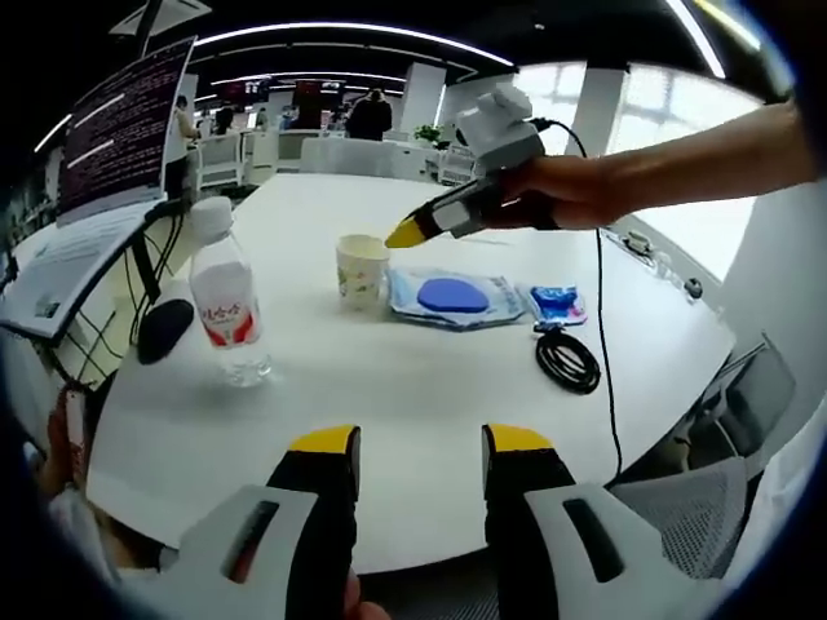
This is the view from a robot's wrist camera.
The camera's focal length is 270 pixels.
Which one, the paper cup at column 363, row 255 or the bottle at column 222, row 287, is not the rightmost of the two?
The bottle.
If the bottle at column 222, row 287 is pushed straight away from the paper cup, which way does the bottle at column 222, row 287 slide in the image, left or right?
Left.
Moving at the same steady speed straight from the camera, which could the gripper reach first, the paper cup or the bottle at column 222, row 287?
The bottle.
